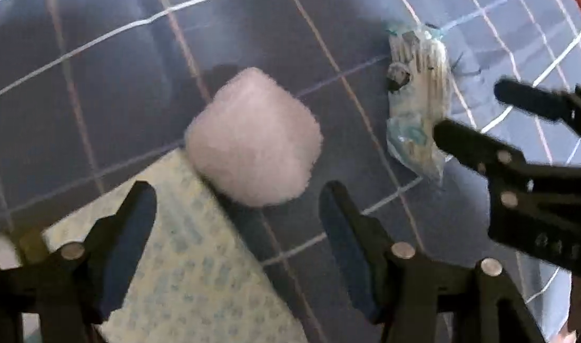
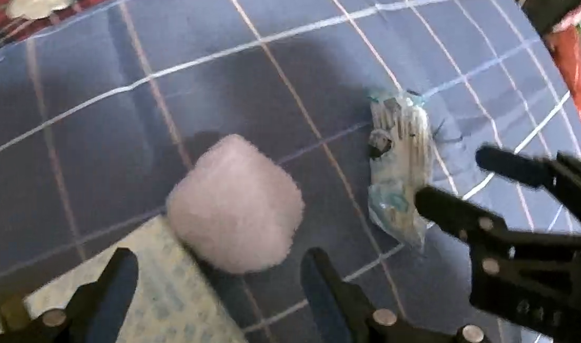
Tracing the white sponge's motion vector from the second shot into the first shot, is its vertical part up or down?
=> up
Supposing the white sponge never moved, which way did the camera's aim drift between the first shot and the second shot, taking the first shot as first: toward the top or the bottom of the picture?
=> the top
